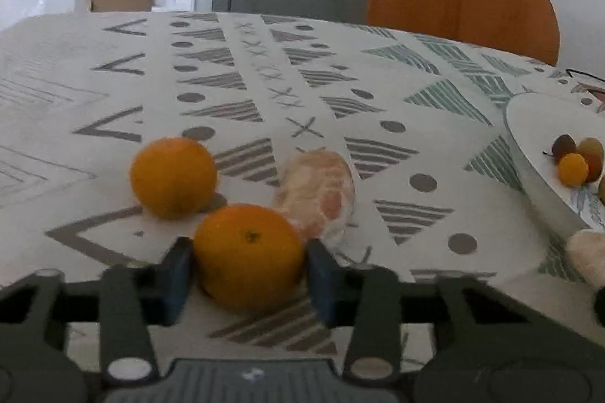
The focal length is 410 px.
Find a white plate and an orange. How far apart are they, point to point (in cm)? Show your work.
White plate: at (559, 206), depth ≈ 16.9 cm
Orange: at (248, 249), depth ≈ 13.1 cm
Difference across the image ≈ 16.0 cm
Depth difference = 16.9 - 13.1 = 3.8 cm
Straight-line distance = √(difference across the image² + depth difference²) = √(16.0² + 3.8²) = 16.4 cm
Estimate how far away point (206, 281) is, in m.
0.14
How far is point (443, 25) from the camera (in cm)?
68.5
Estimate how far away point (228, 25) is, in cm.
38.6
